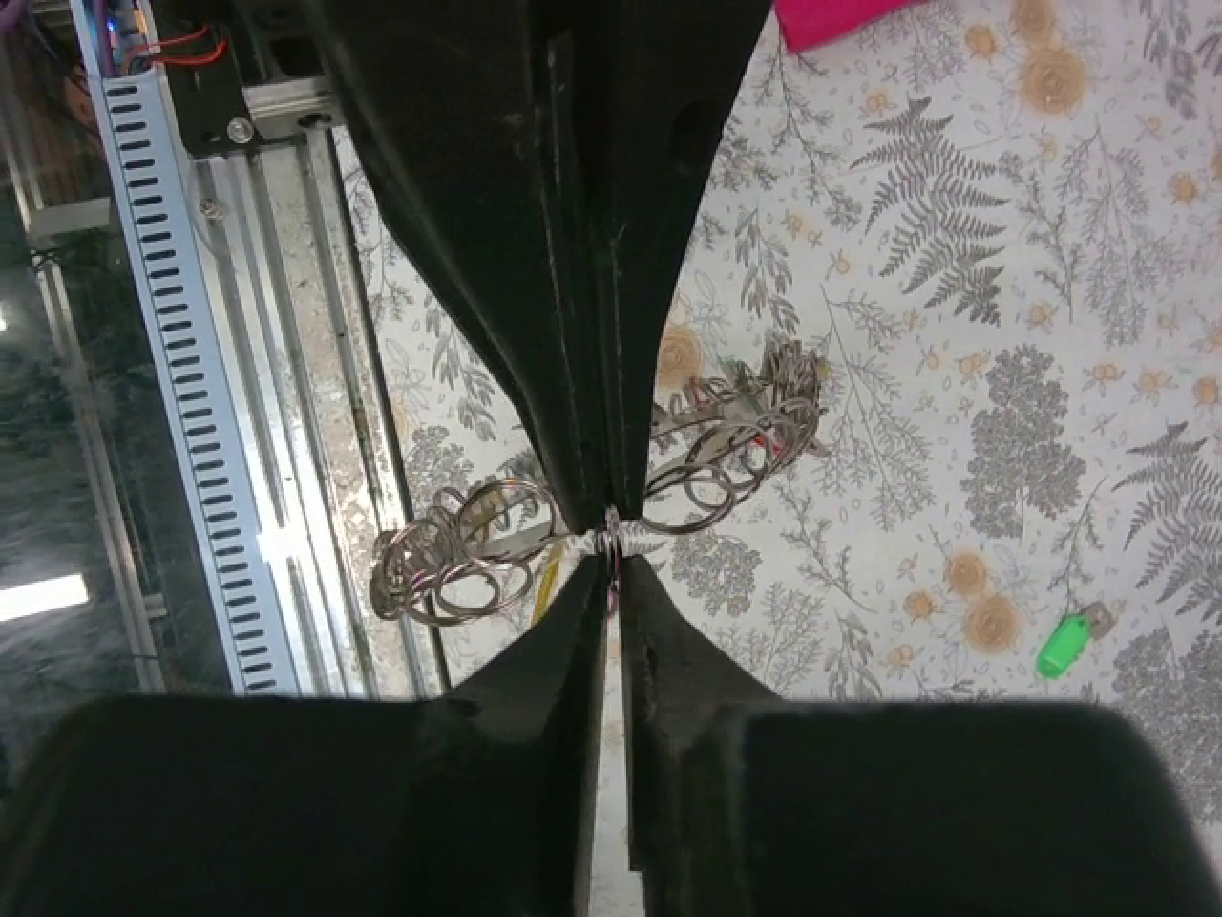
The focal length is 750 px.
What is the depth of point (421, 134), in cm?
8.2
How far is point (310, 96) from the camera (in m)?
0.44
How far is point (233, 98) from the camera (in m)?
0.44
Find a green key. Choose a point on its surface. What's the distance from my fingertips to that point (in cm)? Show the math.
Where the fingertips would meet: at (614, 560), depth ~ 14.9 cm
Green key: at (1072, 635), depth ~ 51.5 cm
Forward = object depth - fingertip depth = 51.5 - 14.9 = 36.6 cm
Right of the fingertips ~ 31.6 cm
Down from the fingertips ~ 9.8 cm
Straight-line distance = sqrt(forward**2 + right**2 + down**2) = sqrt(36.6**2 + 31.6**2 + 9.8**2) = 49.3 cm
